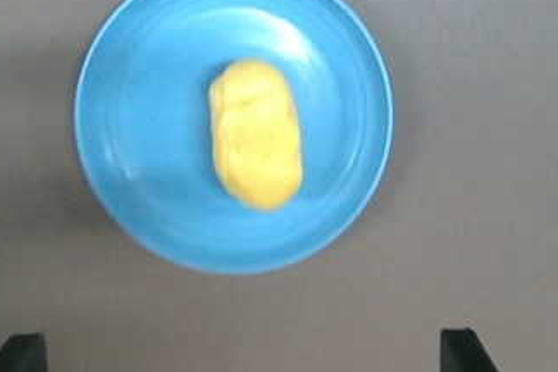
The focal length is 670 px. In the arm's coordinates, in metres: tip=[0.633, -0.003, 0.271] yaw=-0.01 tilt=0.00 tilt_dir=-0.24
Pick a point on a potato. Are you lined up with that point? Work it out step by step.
Potato: at (255, 133)
Where the gripper would land: (264, 159)
Error right in the image ≈ -0.005 m
Error up in the image ≈ 0.016 m
Image right, in the arm's axes = (cos(yaw), sin(yaw)) = (cos(-0.01), sin(-0.01)) = (1.000, -0.010)
Image up, in the arm's axes = (-sin(yaw), cos(yaw)) = (0.010, 1.000)
Move = error right · image right + error up · image up = -0.005 · (1.000, -0.010) + 0.016 · (0.010, 1.000) = (-0.005, 0.016) m
Target = tip + move = (0.633, -0.003) + (-0.005, 0.016) = (0.628, 0.013) m
Distance to move = √((-0.005)² + 0.016²) = 0.017 m
Lined up (within 0.02 m)? 0.017 < 0.02, so yes
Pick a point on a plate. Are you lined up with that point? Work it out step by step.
Plate: at (140, 169)
Where the gripper would land: (264, 159)
Error right in the image ≈ -0.082 m
Error up in the image ≈ -0.015 m
Image right, in the arm's axes = (cos(yaw), sin(yaw)) = (cos(-0.01), sin(-0.01)) = (1.000, -0.010)
Image up, in the arm's axes = (-sin(yaw), cos(yaw)) = (0.010, 1.000)
Move = error right · image right + error up · image up = -0.082 · (1.000, -0.010) + (-0.015) · (0.010, 1.000) = (-0.082, -0.014) m
Target = tip + move = (0.633, -0.003) + (-0.082, -0.014) = (0.551, -0.017) m
Distance to move = √((-0.082)² + (-0.014)²) = 0.083 m
Lined up (within 0.02 m)? 0.083 ≥ 0.02, so no
